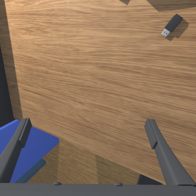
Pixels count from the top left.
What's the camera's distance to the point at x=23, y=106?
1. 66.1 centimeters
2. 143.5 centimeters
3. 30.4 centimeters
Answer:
1
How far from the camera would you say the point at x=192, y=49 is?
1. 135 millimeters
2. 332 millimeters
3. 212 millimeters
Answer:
2
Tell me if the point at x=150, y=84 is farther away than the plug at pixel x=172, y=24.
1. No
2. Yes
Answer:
2
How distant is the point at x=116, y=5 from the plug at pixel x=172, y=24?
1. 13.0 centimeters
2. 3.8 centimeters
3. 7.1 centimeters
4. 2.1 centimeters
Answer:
1
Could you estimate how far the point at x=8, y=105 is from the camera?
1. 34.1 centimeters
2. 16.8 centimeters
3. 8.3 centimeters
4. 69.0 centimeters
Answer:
4
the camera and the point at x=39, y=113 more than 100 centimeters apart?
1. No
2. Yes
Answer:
1
